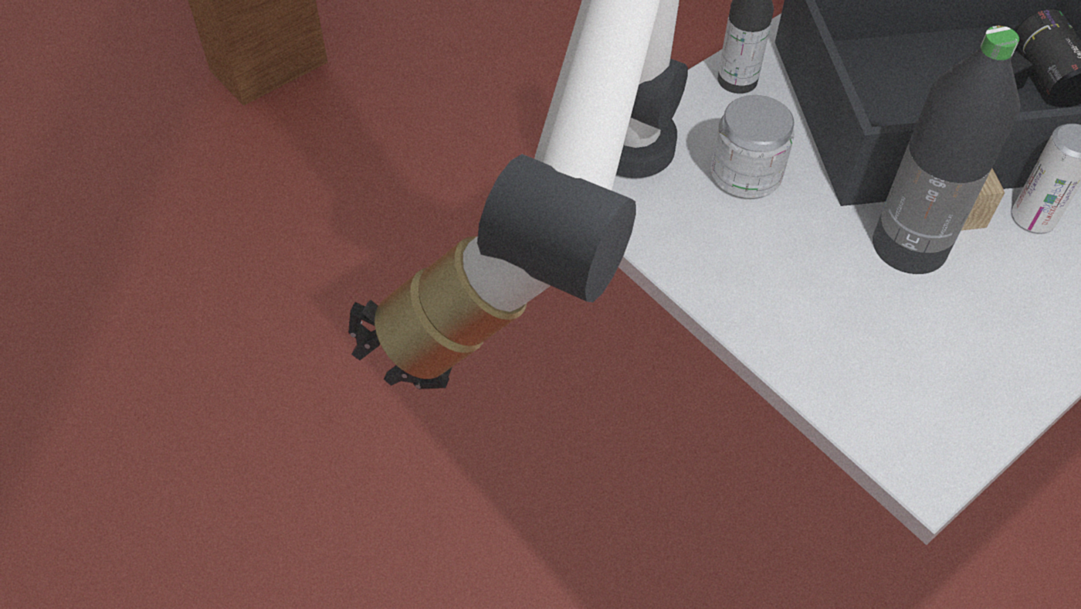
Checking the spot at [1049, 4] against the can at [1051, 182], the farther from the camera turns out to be the spot at [1049, 4].
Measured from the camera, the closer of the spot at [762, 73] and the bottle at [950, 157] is the bottle at [950, 157].
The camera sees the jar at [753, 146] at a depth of 1.25 m.
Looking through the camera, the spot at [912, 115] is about 1.40 m away.
